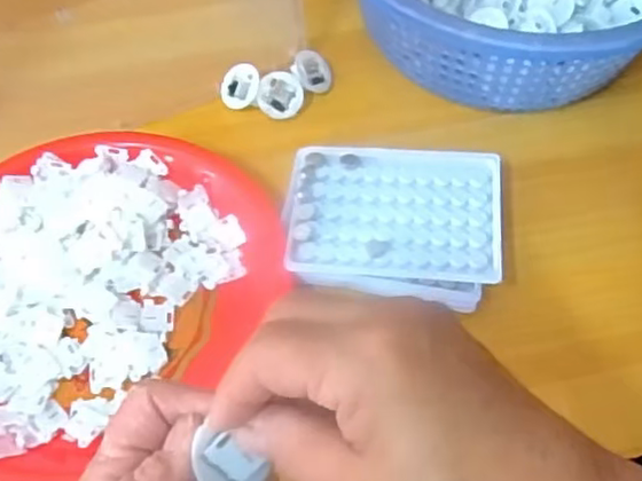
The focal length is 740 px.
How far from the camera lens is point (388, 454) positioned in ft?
0.70

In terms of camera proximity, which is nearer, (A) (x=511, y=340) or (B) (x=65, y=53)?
(A) (x=511, y=340)

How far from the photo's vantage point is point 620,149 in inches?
20.23

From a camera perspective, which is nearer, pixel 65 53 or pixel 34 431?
pixel 34 431

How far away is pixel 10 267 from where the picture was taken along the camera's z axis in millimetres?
464

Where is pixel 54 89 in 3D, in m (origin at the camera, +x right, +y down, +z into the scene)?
(-0.203, -0.115, 0.573)

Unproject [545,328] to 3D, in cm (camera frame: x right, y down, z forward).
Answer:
(13.8, 5.4, 45.2)

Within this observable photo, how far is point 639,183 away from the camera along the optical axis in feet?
1.64

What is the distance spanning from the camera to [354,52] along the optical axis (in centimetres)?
57.3

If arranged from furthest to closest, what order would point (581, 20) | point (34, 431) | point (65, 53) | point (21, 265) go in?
point (65, 53)
point (581, 20)
point (21, 265)
point (34, 431)

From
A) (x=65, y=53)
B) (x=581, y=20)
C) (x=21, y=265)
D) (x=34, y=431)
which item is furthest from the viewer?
(x=65, y=53)

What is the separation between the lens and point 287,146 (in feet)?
1.69

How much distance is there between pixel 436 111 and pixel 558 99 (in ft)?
0.29

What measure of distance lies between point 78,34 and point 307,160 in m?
0.24

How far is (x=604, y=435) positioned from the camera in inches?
16.78

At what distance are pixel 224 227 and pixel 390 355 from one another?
281 millimetres

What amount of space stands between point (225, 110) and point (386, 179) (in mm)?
134

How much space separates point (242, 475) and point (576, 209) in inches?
12.39

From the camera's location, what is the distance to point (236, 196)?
490 millimetres

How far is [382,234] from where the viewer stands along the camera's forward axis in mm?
459

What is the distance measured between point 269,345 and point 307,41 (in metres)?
0.38

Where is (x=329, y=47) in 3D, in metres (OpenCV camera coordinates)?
(0.007, -0.149, 0.572)

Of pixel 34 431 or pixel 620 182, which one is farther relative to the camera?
pixel 620 182
